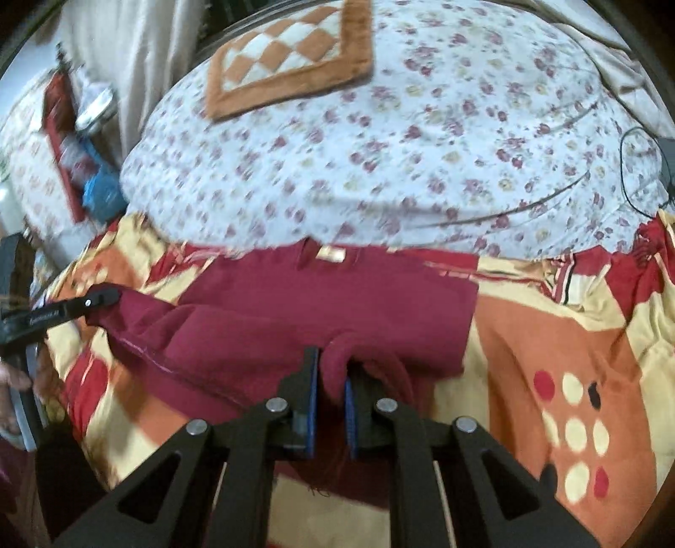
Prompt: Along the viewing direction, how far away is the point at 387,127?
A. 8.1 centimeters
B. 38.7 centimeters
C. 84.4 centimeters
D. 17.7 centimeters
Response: B

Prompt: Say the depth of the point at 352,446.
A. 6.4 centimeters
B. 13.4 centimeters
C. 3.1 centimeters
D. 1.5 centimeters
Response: A

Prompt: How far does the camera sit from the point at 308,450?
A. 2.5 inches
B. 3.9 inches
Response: A

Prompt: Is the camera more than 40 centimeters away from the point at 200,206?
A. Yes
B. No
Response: A

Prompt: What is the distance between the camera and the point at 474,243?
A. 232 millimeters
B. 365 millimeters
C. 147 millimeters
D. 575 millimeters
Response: B

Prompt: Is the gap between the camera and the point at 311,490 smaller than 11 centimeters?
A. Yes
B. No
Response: B

